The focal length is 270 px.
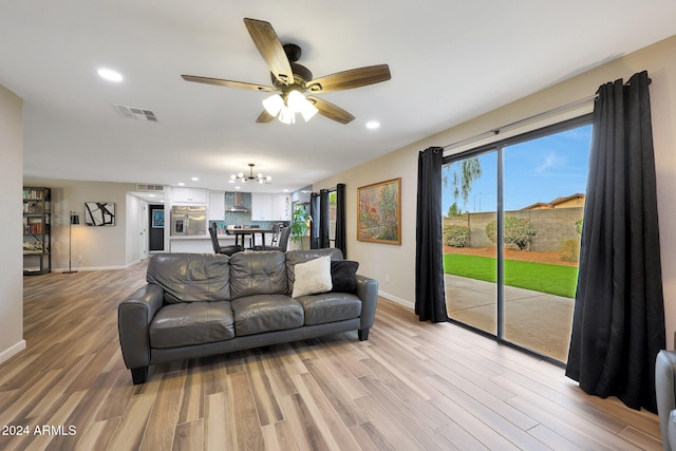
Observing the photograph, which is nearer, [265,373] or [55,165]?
[265,373]

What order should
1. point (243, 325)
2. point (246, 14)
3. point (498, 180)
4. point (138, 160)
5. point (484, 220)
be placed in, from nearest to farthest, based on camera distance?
point (246, 14), point (243, 325), point (498, 180), point (484, 220), point (138, 160)

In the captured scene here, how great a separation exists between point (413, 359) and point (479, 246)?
106 inches

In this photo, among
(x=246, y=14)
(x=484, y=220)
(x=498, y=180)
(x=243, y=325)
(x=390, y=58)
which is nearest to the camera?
(x=246, y=14)

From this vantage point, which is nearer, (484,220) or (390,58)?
(390,58)

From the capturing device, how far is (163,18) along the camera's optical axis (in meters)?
1.58

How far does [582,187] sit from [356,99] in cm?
220

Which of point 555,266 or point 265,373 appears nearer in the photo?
point 265,373

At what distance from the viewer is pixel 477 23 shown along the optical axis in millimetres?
1622

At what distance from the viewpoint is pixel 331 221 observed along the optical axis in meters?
6.65

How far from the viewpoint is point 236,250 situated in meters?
5.45

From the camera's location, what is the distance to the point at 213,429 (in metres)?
1.62

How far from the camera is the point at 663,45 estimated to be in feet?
5.86

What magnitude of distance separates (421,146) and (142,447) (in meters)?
4.04

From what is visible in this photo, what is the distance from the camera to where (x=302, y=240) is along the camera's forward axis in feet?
27.2

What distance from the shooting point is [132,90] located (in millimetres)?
2414

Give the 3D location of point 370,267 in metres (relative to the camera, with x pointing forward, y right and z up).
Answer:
(5.03, 0.61, -0.80)

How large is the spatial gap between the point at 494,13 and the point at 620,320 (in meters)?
2.17

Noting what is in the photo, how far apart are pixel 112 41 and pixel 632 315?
3.95 meters

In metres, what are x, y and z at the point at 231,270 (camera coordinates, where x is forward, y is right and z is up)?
(2.96, -1.18, -0.50)

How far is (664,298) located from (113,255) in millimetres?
9994

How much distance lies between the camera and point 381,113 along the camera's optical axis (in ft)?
9.59

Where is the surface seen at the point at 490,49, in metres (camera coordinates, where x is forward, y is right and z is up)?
(1.85, 1.06, 1.22)
